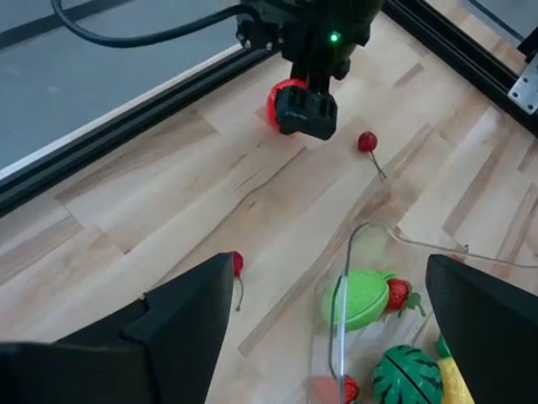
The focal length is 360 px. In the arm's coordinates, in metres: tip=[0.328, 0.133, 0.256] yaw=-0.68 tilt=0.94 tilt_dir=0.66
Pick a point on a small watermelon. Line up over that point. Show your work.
Small watermelon: pixel (406, 375)
Going straight down, the gripper lands at: (228, 373)
Offset right in the image ≈ 0.137 m
Offset up in the image ≈ -0.004 m
Image right, in the arm's axes = (cos(yaw), sin(yaw)) = (cos(-0.68), sin(-0.68)) = (0.778, -0.629)
Image up, in the arm's axes = (-sin(yaw), cos(yaw)) = (0.629, 0.778)
Move = offset right × image right + offset up × image up = 0.137 × (0.778, -0.629) + (-0.004) × (0.629, 0.778) = (0.104, -0.089) m
New position = tip + move = (0.328, 0.133) + (0.104, -0.089) = (0.432, 0.044) m
Length of the move = √(0.104² + (-0.089)²) = 0.137 m
Already lined up (within 0.02 m)? 0.137 ≥ 0.02, so no
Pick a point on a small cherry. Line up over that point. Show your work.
Small cherry: pixel (367, 144)
Going straight down, the gripper lands at: (228, 373)
Offset right in the image ≈ 0.142 m
Offset up in the image ≈ 0.262 m
Image right, in the arm's axes = (cos(yaw), sin(yaw)) = (cos(-0.68), sin(-0.68)) = (0.778, -0.629)
Image up, in the arm's axes = (-sin(yaw), cos(yaw)) = (0.629, 0.778)
Move = offset right × image right + offset up × image up = 0.142 × (0.778, -0.629) + 0.262 × (0.629, 0.778) = (0.275, 0.115) m
New position = tip + move = (0.328, 0.133) + (0.275, 0.115) = (0.603, 0.248) m
Length of the move = √(0.275² + 0.115²) = 0.298 m
Already lined up (within 0.02 m)? 0.298 ≥ 0.02, so no
